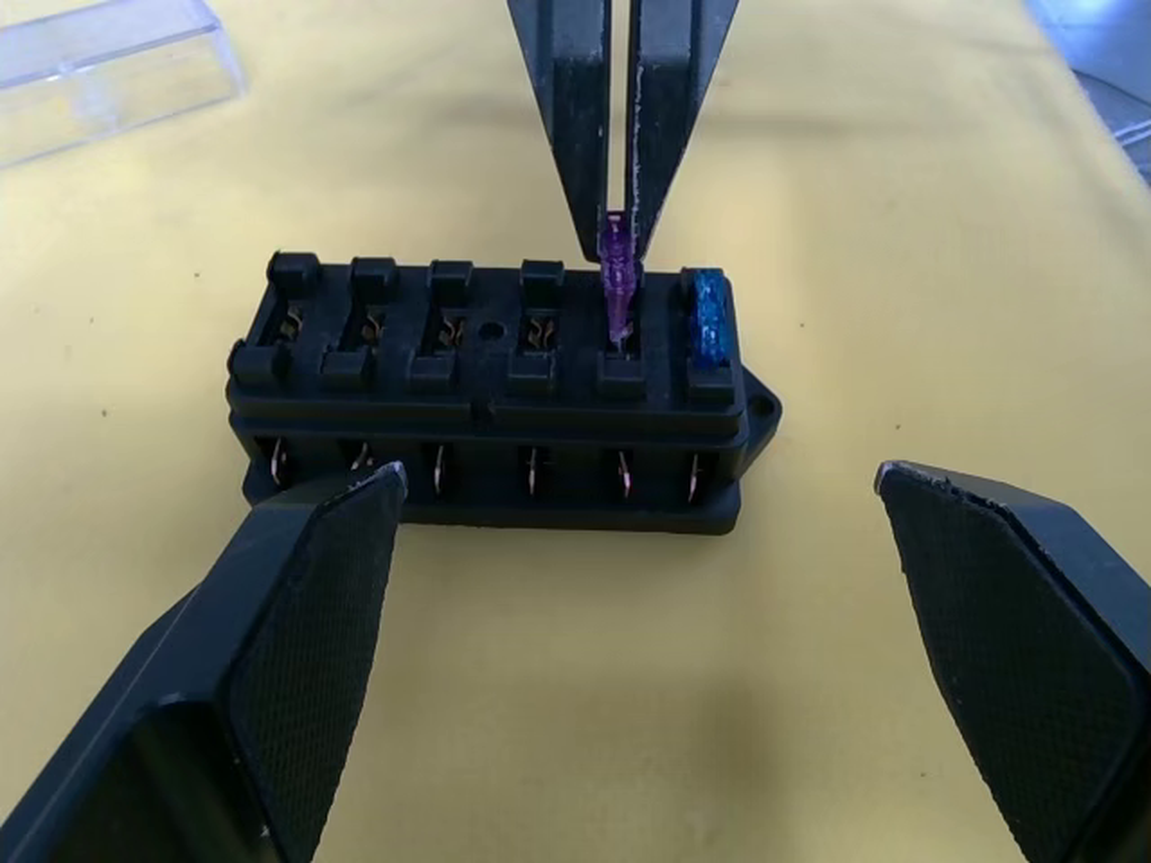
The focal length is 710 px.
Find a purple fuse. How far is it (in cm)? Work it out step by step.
Location: (617, 252)
Endpoints: (613, 212), (625, 339)
Size in the image = sqrt((625 - 613)^2 + (339 - 212)^2) = 128 px
True size: about 2.2 cm
Depth = focal length * true size / size in the image = 710 * 2.2 / 128 = 12.2 cm
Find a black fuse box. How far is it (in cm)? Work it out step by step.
Location: (477, 376)
Endpoints: (229, 384), (779, 402)
Size in the image = sqrt((779 - 229)^2 + (402 - 384)^2) = 550 px
True size: about 10.4 cm
Depth = focal length * true size / size in the image = 710 * 10.4 / 550 = 13.4 cm
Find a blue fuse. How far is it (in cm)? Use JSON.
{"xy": [709, 322], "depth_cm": 12.3}
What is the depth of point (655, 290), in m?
0.134
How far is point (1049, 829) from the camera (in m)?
0.065
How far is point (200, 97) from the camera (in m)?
0.222
